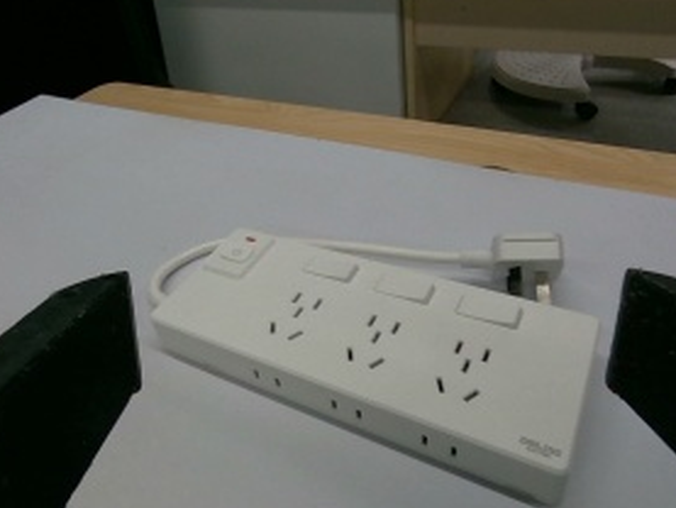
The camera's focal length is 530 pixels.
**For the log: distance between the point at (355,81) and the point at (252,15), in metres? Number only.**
0.37

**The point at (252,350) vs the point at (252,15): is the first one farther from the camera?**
no

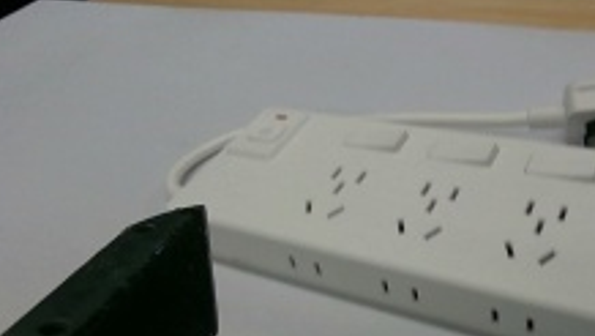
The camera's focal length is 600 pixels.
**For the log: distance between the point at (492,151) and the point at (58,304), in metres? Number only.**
0.20

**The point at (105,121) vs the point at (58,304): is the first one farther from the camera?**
yes

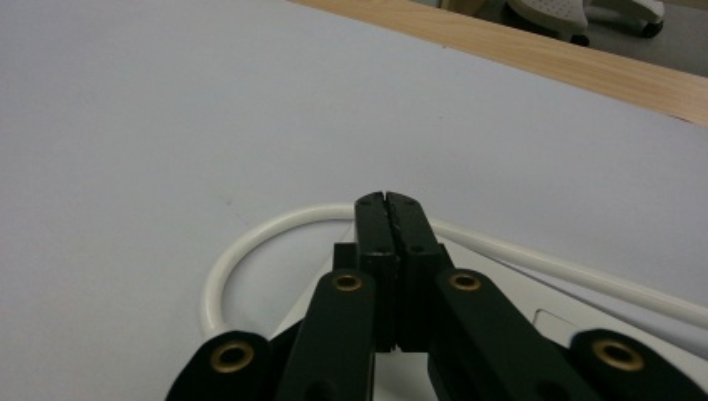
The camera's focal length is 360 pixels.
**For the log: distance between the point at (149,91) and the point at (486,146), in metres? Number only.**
0.19

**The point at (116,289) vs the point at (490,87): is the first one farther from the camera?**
no

